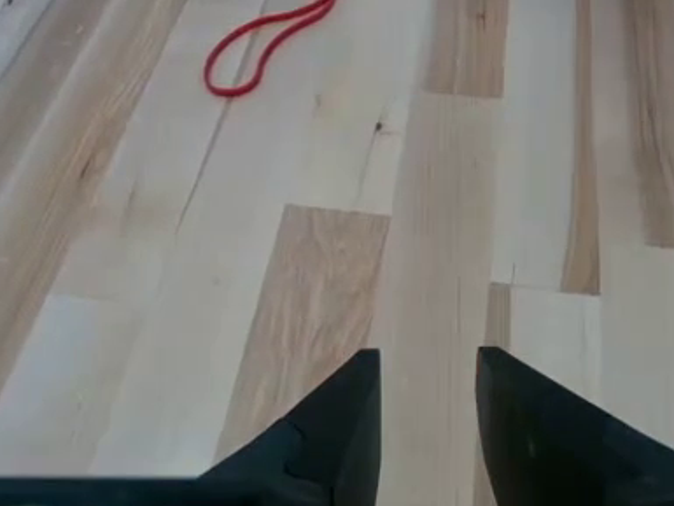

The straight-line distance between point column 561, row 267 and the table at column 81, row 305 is 19.4 centimetres.
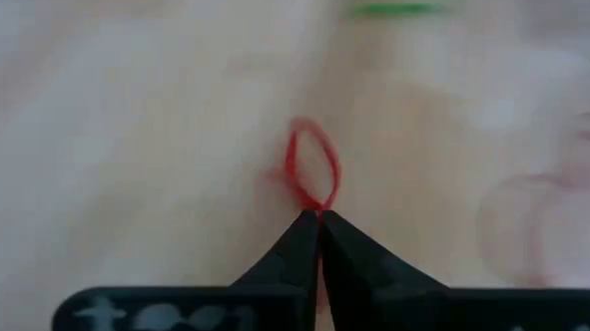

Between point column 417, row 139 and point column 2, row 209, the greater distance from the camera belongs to point column 417, row 139.
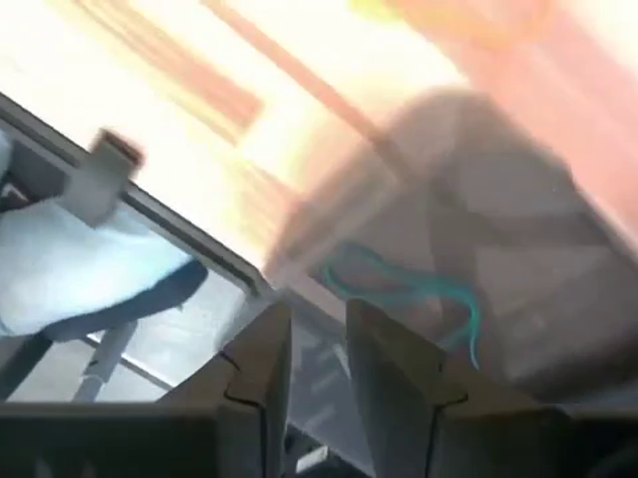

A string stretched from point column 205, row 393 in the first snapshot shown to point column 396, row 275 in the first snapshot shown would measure 8.6 centimetres.
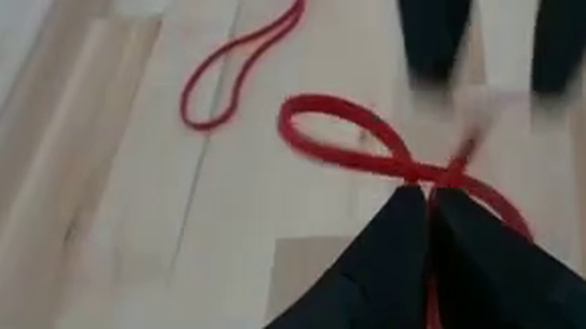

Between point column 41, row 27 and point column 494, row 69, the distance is 26.7 centimetres.
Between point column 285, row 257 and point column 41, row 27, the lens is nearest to point column 285, row 257.
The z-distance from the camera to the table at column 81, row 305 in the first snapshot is 23.6 centimetres.
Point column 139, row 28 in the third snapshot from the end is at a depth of 14.9 centimetres.
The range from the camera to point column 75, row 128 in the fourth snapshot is 34.5 centimetres.
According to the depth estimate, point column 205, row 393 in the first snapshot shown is 21.2 centimetres from the camera.
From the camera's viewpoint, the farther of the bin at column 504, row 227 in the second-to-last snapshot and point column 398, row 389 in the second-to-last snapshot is the bin at column 504, row 227 in the second-to-last snapshot.
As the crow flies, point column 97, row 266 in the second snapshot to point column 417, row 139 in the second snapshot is 13.6 centimetres.
